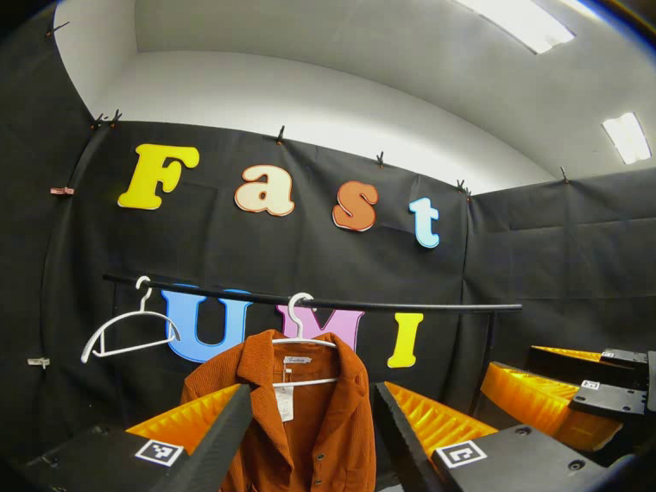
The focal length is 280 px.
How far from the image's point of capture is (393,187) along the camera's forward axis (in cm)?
123.0

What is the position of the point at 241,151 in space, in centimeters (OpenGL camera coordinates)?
(-35.7, 45.5, -105.7)

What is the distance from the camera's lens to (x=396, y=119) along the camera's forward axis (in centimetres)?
178.6

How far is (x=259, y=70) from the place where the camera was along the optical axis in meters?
1.567

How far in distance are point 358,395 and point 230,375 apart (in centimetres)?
25.1

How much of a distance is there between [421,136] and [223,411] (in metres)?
2.077

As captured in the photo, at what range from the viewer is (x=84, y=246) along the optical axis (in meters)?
0.744

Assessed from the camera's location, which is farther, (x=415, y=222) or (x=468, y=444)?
(x=415, y=222)

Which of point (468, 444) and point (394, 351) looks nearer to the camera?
point (468, 444)

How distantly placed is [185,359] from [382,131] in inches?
72.66

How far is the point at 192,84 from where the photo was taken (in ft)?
4.583

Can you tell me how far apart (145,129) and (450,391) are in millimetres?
1984

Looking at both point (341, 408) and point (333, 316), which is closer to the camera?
point (341, 408)

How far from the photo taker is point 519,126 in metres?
1.824

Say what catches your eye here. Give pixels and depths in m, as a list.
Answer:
- rust-orange corduroy jacket [298, 428]: 0.443 m

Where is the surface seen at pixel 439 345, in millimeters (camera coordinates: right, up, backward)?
(517, -507, -1112)

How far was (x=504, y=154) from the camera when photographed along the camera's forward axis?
1967 mm

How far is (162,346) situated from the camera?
2.551 ft
